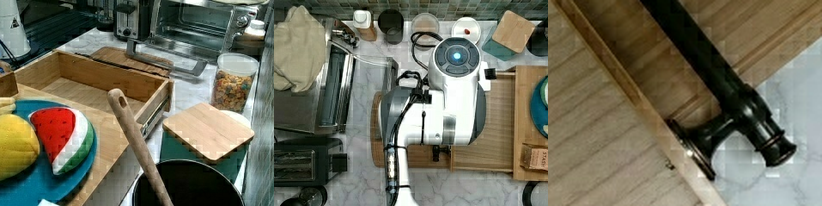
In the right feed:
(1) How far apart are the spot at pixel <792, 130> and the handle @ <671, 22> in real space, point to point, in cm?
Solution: 14.3
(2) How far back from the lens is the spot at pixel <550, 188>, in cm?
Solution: 41.8
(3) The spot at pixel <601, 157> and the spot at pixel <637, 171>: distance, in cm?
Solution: 3.1
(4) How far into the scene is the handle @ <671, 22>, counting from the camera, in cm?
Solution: 37.1
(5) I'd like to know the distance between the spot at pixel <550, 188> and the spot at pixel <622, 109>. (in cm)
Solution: 8.5
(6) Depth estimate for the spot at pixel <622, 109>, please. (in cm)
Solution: 42.4
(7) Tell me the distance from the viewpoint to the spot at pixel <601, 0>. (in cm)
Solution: 43.2
